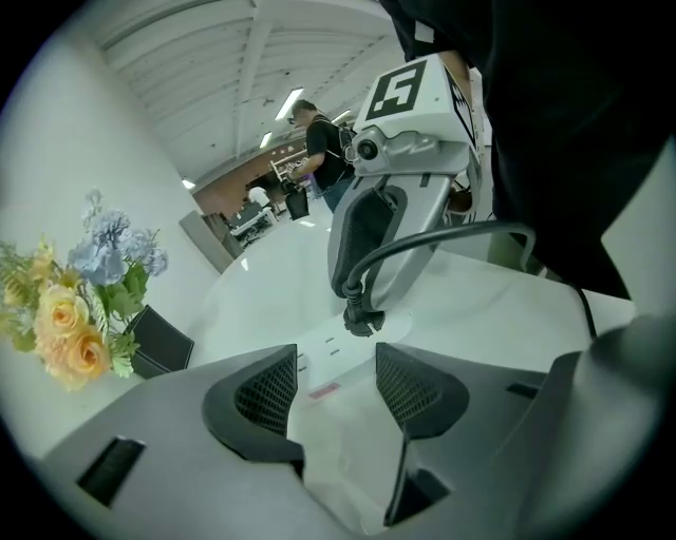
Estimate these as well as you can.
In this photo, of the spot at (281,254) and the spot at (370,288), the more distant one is the spot at (281,254).
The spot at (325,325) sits 18.4cm from the camera.
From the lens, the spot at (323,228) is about 44.1cm away.
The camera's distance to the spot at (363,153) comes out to 13.0cm.
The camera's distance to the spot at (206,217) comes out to 102.4cm.
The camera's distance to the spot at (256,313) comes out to 25.4cm.
